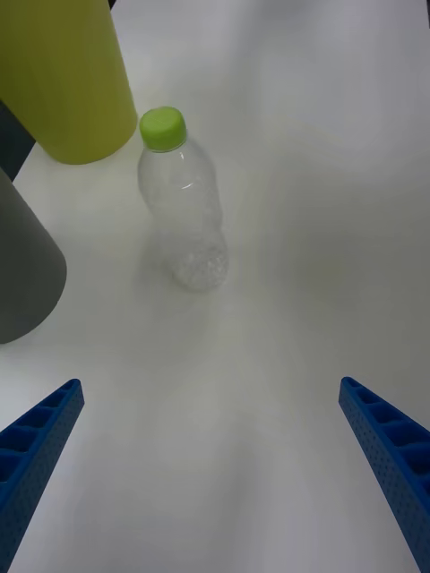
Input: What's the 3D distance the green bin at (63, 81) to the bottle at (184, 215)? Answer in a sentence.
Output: The green bin at (63, 81) and the bottle at (184, 215) are 0.27 m apart.
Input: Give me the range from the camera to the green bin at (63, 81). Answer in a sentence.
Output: Measured from the camera, the green bin at (63, 81) is 0.41 m away.
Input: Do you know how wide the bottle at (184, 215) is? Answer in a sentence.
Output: To fit around the bottle at (184, 215), the fingers should spread 0.06 m.
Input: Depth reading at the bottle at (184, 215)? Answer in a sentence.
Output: The bottle at (184, 215) sits 0.29 m from the camera.
